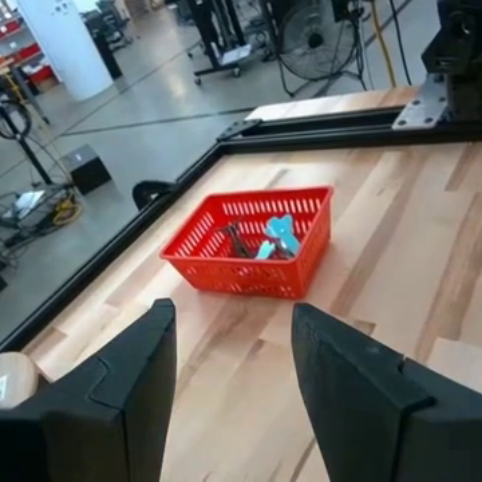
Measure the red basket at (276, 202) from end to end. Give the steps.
True span ≈ 15.4 cm
Opposite edges: (177, 234), (326, 243)
Span in pixels = √((326 - 177)² + (243 - 234)²) = 149 px
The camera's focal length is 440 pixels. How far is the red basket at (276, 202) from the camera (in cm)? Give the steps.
Distance = focal length × true span / span in pixels = 440 × 15.4 / 149 = 45.5 cm
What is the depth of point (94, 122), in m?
4.410
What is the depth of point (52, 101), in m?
5.012
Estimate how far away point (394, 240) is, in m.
0.404
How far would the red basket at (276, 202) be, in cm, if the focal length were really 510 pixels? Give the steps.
Distance = focal length × true span / span in pixels = 510 × 15.4 / 149 = 52.7 cm
